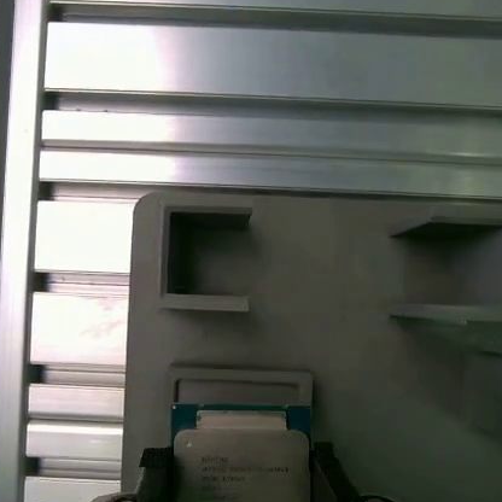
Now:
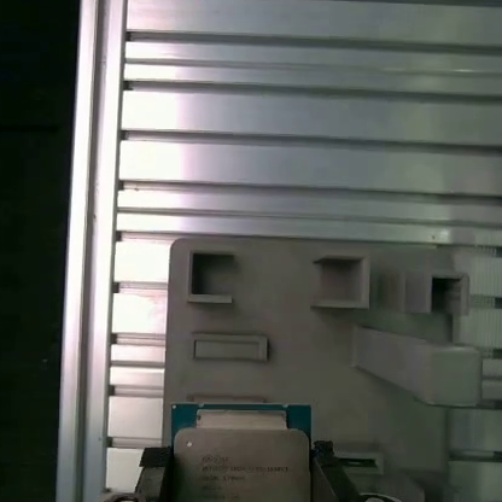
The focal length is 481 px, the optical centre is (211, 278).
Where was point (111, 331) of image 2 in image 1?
[29, 357]
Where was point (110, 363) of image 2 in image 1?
[28, 417]
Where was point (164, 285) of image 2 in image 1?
[124, 277]
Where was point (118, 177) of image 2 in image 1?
[44, 89]
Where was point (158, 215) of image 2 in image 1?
[114, 154]
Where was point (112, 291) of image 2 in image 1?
[33, 287]
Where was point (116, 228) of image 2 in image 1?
[39, 177]
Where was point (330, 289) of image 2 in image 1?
[422, 284]
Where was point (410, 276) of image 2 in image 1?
out of view
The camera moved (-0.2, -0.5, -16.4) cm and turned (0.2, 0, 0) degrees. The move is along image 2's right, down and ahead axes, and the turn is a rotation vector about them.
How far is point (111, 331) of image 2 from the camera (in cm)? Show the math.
In image 1: (29, 357)
Lens distortion: small
Without the rotation = (29, 357) rotated by (-0.2, 0, 0) degrees = (29, 359)
Disparity in x = 29 - 111 = -82 px
Pixels from centre = 29 - 211 = -182 px
Depth = (focal length * move right - pixels from centre * move ahead) / disparity = (481 * (-0.2) - (-182) * (-16.4)) / (-82) = (-96.2 - 2984.8) / (-82) = -3081 / (-82) = 37.6 cm
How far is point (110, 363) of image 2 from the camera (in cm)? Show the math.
In image 1: (28, 417)
Lens distortion: small
Without the rotation = (28, 417) rotated by (-0.2, 0, 0) degrees = (28, 419)
Disparity in x = 28 - 110 = -82 px
Pixels from centre = 28 - 211 = -183 px
Depth = (focal length * move right - pixels from centre * move ahead) / disparity = (481 * (-0.2) - (-183) * (-16.4)) / (-82) = (-96.2 - 3001.2) / (-82) = -3097.4 / (-82) = 37.8 cm
